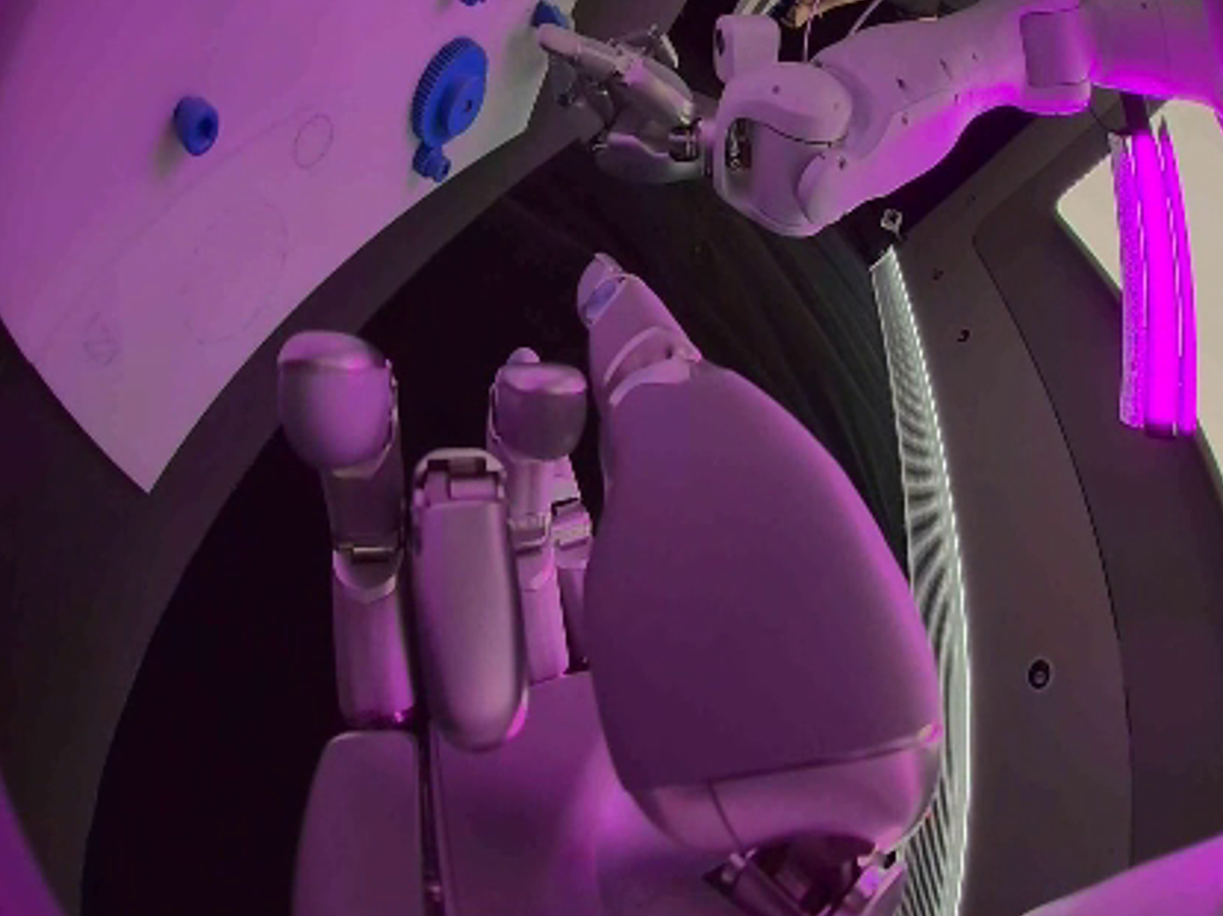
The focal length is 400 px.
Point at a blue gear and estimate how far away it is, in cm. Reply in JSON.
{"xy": [449, 98], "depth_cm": 18.4}
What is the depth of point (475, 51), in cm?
18.2
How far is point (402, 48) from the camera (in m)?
0.14
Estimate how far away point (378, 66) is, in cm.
13.7
